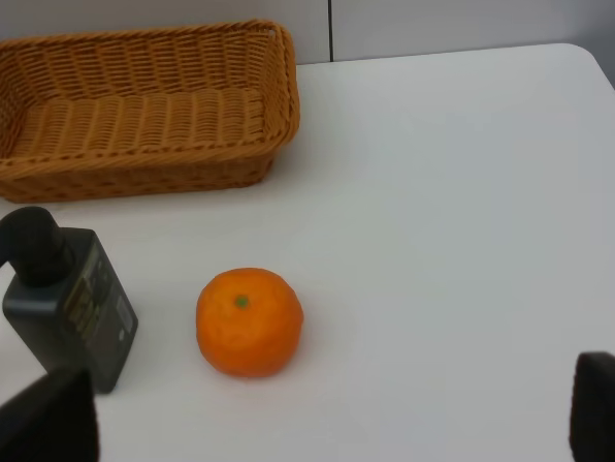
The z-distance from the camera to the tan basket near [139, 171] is 52.0 centimeters.
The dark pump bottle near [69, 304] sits 36.2 centimeters from the camera.
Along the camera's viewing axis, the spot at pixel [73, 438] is 11.0 centimeters out.
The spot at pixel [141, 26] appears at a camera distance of 65.0 centimeters.
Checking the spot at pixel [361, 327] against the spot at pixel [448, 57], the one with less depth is the spot at pixel [361, 327].
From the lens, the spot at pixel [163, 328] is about 46.3 centimeters away.
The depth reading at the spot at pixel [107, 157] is 49.1 centimeters.
